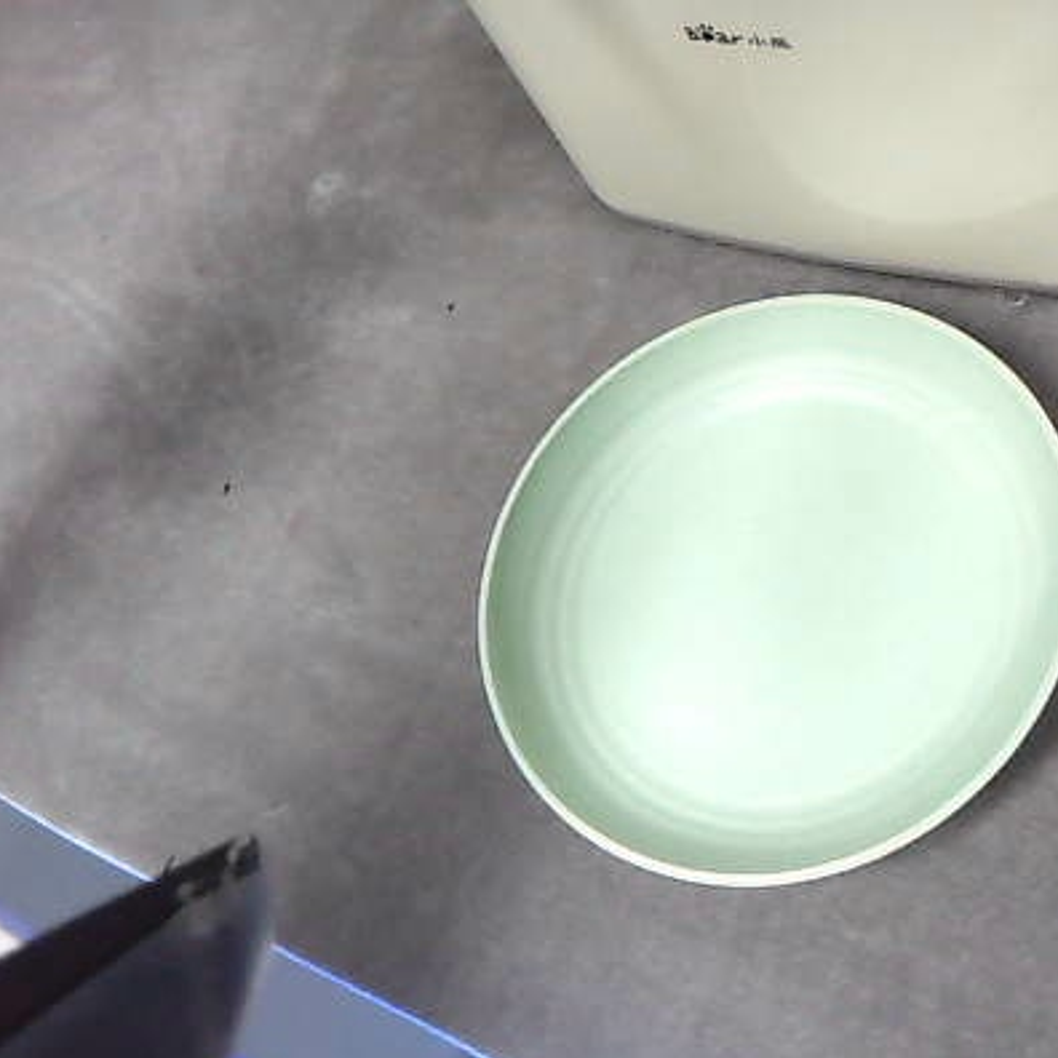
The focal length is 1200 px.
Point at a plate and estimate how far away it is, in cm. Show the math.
Position in the image: (781, 591)
Endpoints: (559, 814), (1007, 367)
Size in the image = sqrt((1007 - 559)^2 + (814 - 367)^2) = 633 px
Real size ≈ 19.6 cm
Distance from the camera = focal length * real size / size in the image = 1200 * 19.6 / 633 = 37.2 cm
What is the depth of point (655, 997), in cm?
37.3
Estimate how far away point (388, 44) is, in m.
0.553
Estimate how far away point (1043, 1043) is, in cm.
33.1
